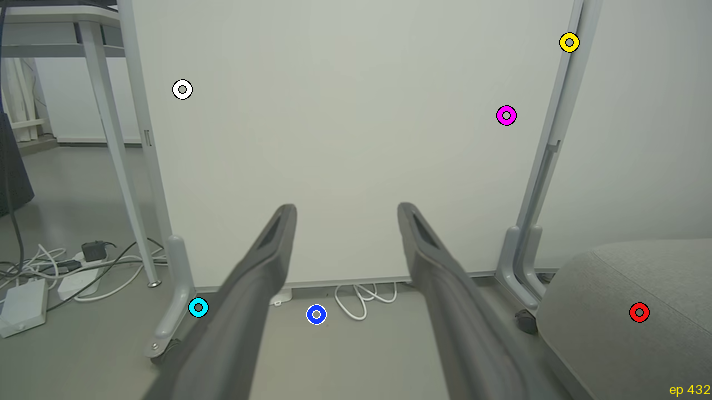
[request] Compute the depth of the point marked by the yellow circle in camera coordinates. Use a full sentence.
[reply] The picture puts the point marked by the yellow circle at a depth of 63.8 centimeters.
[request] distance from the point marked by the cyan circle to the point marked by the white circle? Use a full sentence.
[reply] From the point marked by the cyan circle to the point marked by the white circle it is 56.7 centimeters.
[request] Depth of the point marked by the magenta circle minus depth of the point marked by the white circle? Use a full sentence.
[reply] The distance from the camera to the point marked by the magenta circle exceeds that to the point marked by the white circle by 11.2 centimeters.
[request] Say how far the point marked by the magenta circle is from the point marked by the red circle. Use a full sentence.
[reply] A straight line from the point marked by the magenta circle to the point marked by the red circle would be 48.3 centimeters long.
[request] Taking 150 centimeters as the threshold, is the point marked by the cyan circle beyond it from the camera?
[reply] no
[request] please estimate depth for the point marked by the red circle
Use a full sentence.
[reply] In this image, the depth of the point marked by the red circle is roughly 40.5 centimeters.
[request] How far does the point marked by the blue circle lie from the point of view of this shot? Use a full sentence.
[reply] Seen from the camera, the point marked by the blue circle lies at a depth of 78.4 centimeters.
